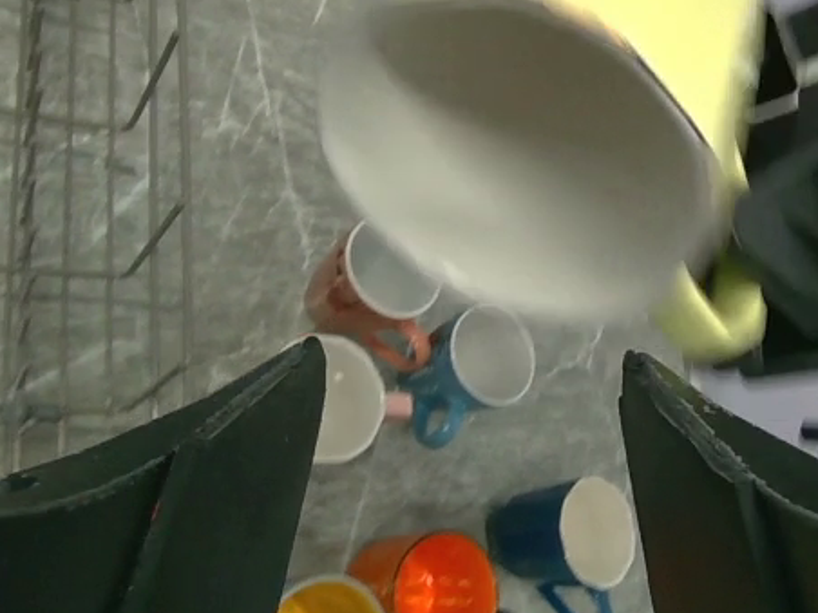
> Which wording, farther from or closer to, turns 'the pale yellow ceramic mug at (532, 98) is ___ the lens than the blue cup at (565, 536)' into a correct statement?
closer to
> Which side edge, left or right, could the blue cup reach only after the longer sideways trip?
left
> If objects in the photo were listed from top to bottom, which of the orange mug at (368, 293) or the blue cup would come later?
the blue cup
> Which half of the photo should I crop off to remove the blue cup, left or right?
right
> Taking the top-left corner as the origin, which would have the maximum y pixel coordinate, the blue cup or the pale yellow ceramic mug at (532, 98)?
the blue cup
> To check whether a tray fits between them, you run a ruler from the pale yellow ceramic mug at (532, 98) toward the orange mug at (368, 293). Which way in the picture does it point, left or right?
left
